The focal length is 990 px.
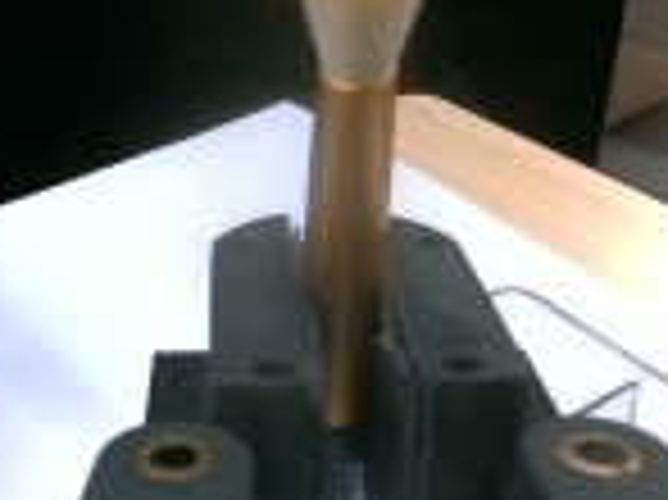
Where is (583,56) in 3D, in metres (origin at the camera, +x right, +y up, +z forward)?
(0.333, 0.262, 1.369)

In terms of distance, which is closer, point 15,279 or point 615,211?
point 15,279

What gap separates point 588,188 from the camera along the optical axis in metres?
0.553

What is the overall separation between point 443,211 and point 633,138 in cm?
154.8

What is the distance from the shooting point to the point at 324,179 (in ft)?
0.274

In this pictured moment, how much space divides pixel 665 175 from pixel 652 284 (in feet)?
4.690

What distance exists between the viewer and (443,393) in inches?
2.86

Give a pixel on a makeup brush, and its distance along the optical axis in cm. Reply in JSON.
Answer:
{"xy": [356, 125], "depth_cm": 8.1}

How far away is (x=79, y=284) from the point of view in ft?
1.548

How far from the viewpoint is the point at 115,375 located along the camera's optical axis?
16.12 inches

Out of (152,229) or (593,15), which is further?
(593,15)

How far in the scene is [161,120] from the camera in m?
1.134

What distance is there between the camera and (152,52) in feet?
3.588

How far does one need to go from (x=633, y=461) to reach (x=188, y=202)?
471 millimetres

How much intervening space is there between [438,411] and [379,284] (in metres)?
0.015

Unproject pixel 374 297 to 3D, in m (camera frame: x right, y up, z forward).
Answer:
(0.003, -0.004, 0.085)

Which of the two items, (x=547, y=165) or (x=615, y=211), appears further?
(x=547, y=165)

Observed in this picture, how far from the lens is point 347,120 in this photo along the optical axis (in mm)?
81
